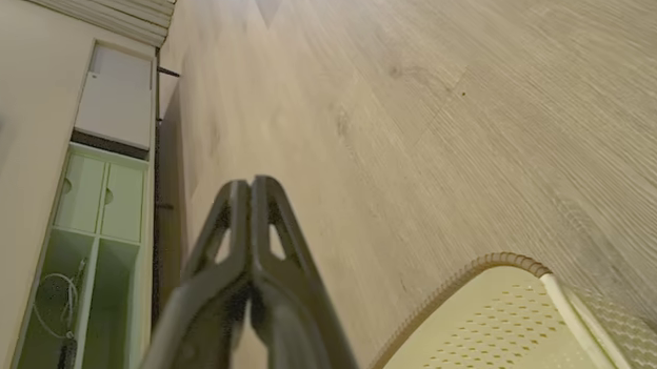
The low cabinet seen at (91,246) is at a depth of 1.64 meters.
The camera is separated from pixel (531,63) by 0.71 meters.
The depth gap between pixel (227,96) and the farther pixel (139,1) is 1.68 meters.
